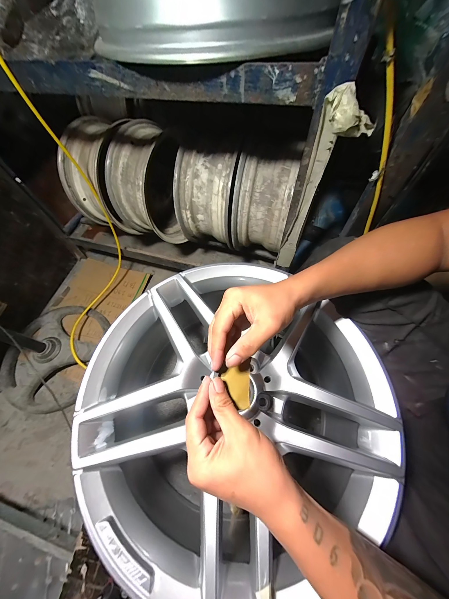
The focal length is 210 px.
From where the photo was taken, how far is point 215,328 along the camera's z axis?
0.245 meters

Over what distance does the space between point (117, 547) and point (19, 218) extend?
1066mm

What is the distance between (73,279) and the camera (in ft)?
3.396

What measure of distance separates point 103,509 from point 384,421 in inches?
16.69

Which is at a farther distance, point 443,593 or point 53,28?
point 53,28

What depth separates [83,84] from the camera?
41.2cm

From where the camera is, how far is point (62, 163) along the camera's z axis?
0.738 metres

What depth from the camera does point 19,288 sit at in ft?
2.928

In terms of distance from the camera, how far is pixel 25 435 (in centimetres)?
75.0

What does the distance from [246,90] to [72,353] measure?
941 millimetres

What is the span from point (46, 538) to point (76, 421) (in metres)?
0.466

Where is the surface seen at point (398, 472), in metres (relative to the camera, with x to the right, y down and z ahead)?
(0.244, 0.243, 0.297)

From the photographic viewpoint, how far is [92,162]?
2.279ft

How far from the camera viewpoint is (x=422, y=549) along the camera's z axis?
0.263 meters

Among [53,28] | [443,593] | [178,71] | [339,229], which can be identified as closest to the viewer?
[443,593]

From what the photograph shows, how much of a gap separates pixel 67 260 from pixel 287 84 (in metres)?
1.157

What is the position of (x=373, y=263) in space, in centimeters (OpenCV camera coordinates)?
(19.3, -4.7, 27.4)

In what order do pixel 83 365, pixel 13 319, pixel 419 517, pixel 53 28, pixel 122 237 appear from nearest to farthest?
pixel 419 517 → pixel 53 28 → pixel 83 365 → pixel 13 319 → pixel 122 237

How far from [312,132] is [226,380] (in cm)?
43.0

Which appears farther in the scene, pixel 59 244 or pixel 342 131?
pixel 59 244

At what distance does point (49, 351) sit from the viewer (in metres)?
0.779

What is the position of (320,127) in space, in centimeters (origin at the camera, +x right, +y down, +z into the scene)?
(16.1, -28.8, 35.5)
